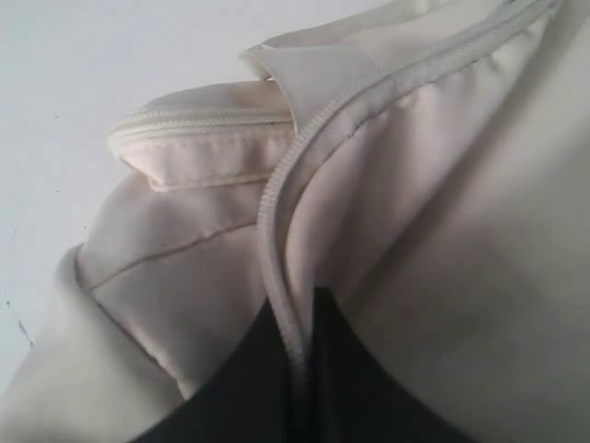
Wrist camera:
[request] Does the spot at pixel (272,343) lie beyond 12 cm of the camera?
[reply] no
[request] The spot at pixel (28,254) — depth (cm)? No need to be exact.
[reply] 26 cm
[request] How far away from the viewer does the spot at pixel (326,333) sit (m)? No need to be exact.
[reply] 0.09 m
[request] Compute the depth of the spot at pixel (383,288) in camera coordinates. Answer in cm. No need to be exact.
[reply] 16 cm
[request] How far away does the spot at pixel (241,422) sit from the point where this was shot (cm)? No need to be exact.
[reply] 6 cm
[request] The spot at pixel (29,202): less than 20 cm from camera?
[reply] no
